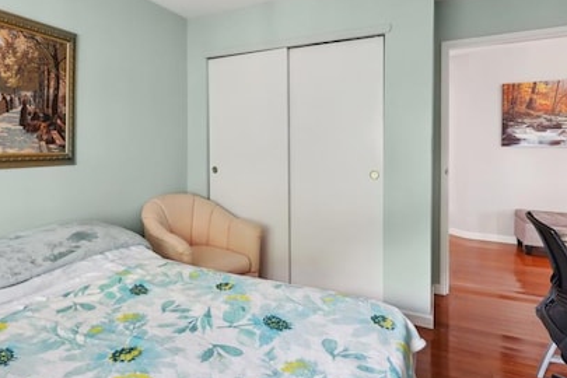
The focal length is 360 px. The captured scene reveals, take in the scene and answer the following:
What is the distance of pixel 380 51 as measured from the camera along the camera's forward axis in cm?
272

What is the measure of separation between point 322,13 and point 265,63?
23.3 inches

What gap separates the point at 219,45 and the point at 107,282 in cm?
229

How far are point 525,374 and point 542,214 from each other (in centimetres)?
300

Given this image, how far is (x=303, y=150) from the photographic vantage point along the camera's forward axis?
3.00 meters

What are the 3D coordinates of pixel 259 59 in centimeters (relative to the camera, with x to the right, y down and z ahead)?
(-22, -112, 302)

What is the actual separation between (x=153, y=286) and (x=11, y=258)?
665mm

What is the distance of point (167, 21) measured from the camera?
291cm

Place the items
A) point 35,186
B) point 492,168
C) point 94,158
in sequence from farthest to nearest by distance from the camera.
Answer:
point 492,168 > point 94,158 > point 35,186

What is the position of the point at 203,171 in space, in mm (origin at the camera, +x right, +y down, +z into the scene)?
(-761, -170, 3271)

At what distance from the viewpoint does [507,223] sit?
5295 mm

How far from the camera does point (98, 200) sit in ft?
7.69

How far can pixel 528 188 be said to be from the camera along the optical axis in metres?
5.23

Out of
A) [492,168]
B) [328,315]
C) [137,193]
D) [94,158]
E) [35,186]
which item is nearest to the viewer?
[328,315]

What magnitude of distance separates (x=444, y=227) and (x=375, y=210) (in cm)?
90

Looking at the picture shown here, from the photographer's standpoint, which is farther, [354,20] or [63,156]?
[354,20]

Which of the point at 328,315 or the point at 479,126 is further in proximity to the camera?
the point at 479,126

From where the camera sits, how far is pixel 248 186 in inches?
125

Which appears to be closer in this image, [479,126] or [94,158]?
[94,158]

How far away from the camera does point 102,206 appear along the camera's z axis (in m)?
2.38

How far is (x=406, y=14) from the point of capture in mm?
2608

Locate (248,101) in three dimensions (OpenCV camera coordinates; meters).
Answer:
(-0.33, -0.78, 3.10)

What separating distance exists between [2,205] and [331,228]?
2264 millimetres
